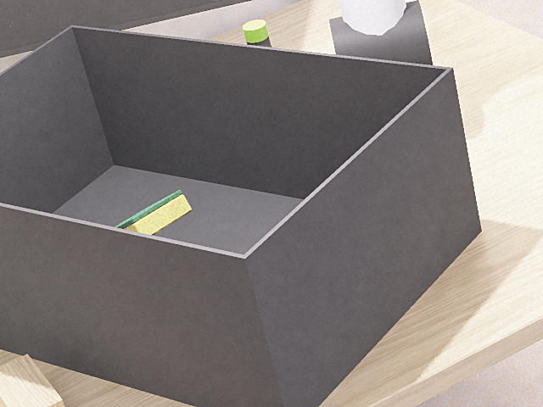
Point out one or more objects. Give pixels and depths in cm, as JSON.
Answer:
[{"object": "sponge", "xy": [158, 214], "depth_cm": 186.2}]

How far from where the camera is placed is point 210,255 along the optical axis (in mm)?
1538

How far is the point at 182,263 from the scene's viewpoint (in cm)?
157.1

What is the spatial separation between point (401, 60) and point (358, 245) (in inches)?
15.95

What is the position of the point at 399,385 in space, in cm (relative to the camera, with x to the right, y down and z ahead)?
(13.4, 19.1, 165.0)

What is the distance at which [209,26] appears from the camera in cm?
254.1

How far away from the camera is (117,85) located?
2.12 m

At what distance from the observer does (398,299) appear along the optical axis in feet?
5.72

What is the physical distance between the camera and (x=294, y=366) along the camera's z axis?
1602 mm

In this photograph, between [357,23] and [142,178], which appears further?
[142,178]

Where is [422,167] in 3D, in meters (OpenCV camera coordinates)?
(0.168, -0.040, 1.743)

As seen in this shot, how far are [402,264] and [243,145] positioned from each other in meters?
0.38

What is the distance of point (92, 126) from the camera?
2173 mm

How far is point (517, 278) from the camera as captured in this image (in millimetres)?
1771

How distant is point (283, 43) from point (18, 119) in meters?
0.55

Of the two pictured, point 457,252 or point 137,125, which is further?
point 137,125

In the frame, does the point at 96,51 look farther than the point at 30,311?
Yes

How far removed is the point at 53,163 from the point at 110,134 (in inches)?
4.06
